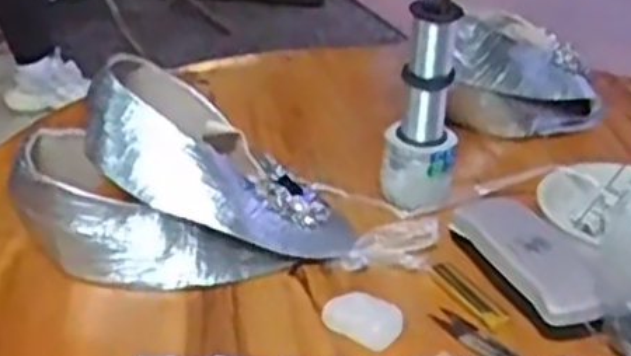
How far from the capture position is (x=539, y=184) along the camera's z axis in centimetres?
80.1

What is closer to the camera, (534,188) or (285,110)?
(534,188)

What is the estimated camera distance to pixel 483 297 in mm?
714

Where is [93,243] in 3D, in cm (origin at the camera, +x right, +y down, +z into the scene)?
(-15.6, 4.6, 69.3)

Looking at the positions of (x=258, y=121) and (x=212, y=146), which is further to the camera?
(x=258, y=121)

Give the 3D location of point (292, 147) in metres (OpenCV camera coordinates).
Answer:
(-0.022, -0.029, 0.927)

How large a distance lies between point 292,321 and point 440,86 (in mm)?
238

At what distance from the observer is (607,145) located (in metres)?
0.96

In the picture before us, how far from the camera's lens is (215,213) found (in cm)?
70.8

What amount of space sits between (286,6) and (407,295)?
2.30 metres

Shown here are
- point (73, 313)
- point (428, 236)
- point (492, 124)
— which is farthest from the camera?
point (492, 124)

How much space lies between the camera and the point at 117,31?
247.1cm

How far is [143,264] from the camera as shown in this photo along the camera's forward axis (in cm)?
70.2

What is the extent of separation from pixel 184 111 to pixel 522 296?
30.3cm

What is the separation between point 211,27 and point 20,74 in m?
0.74

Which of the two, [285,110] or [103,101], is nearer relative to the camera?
[103,101]

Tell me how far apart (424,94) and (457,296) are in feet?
0.56

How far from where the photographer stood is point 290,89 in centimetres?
101.8

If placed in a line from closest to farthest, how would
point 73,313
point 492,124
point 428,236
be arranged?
point 73,313 → point 428,236 → point 492,124

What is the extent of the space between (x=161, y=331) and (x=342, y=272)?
14.8 cm

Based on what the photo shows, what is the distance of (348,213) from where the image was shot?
816 mm

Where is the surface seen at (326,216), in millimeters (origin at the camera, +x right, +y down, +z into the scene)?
(8, 30, 752)

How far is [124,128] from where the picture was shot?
720 millimetres
